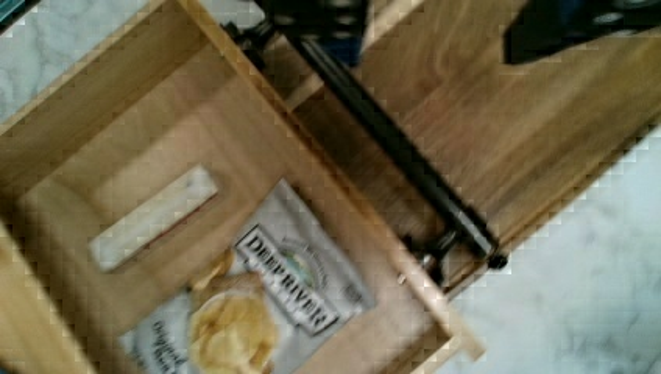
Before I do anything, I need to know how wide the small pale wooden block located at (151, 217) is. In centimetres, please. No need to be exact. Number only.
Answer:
3
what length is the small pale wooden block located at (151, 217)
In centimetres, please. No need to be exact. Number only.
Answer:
12
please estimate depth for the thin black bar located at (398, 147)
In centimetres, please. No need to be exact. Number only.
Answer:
37
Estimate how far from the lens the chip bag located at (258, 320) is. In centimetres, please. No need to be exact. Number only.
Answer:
38
